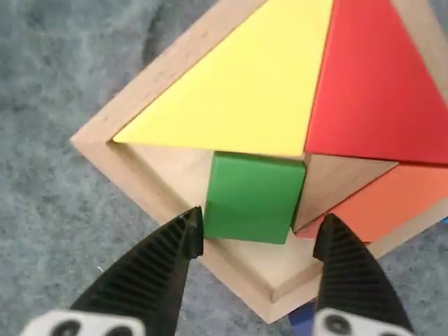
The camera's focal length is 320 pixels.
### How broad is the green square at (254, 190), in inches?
1.4 in.

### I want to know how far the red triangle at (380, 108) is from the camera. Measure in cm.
11.6 cm.

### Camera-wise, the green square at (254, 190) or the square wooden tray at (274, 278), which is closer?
The green square.

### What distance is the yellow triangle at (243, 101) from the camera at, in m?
0.112 m.

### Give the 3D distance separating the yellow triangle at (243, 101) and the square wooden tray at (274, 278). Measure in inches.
3.6 in.

